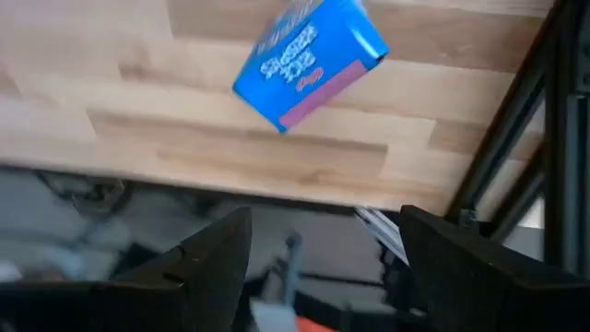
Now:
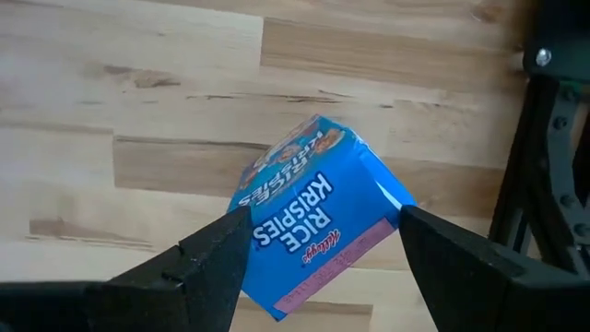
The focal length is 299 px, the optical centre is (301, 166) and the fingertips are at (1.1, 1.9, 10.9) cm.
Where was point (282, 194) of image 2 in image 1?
[283, 40]
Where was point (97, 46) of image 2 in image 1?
out of view
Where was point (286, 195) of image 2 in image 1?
[285, 41]
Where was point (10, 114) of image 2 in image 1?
out of view
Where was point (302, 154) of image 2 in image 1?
[307, 6]
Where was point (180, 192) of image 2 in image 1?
[226, 42]
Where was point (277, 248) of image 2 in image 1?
[277, 80]
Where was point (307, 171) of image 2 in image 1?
[303, 21]
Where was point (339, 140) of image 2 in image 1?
out of view
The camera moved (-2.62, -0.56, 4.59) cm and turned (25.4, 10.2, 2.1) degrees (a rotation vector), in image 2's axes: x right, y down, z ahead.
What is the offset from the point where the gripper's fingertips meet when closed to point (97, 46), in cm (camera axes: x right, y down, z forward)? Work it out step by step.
In image 1: out of view, so can't triangulate
Depth ~ 20.1 cm
Right of the camera ~ -13.9 cm
Down from the camera ~ -8.2 cm
From the fingertips = (right, down, depth) - fingertips = (-13.9, -8.2, 20.1) - (1.1, 1.9, 10.9) = (-15.0, -10.1, 9.2) cm
Between the fingers? no
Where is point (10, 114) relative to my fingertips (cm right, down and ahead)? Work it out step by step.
In image 1: out of view, so can't triangulate
Depth ~ 20.9 cm
Right of the camera ~ -20.6 cm
Down from the camera ~ -3.7 cm
From the fingertips = (right, down, depth) - fingertips = (-20.6, -3.7, 20.9) - (1.1, 1.9, 10.9) = (-21.7, -5.6, 10.0) cm
Between the fingers? no
